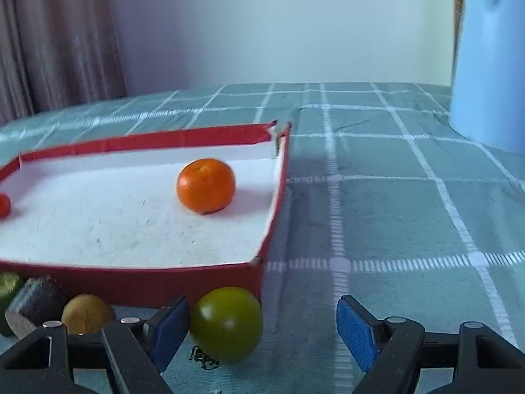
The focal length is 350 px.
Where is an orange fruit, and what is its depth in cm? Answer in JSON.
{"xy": [205, 185], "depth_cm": 24.8}
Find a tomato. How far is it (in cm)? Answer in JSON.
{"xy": [226, 319], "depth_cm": 12.2}
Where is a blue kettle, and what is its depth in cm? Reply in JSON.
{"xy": [507, 74], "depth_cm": 29.8}
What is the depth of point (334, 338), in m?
0.16
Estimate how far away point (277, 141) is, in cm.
32.4
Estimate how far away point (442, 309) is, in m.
0.17
